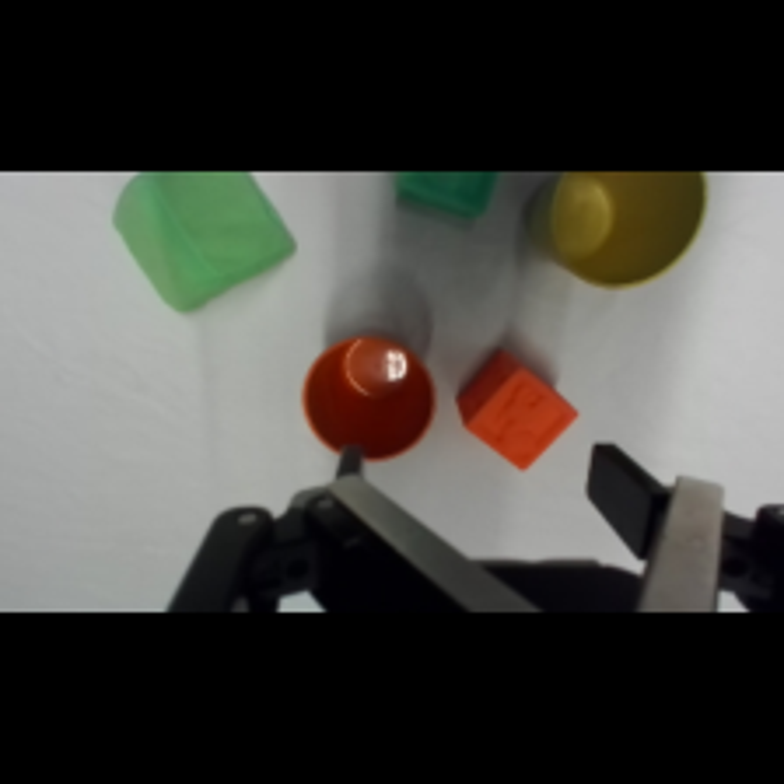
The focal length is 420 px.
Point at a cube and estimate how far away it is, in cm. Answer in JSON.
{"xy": [516, 407], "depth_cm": 28.6}
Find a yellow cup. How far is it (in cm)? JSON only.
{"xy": [624, 225], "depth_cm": 28.0}
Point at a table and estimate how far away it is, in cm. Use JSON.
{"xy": [106, 456], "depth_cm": 36.0}
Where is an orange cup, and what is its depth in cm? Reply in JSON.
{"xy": [369, 397], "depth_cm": 33.5}
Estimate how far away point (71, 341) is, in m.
0.33
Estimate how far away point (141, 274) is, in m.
0.31
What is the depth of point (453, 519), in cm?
37.2
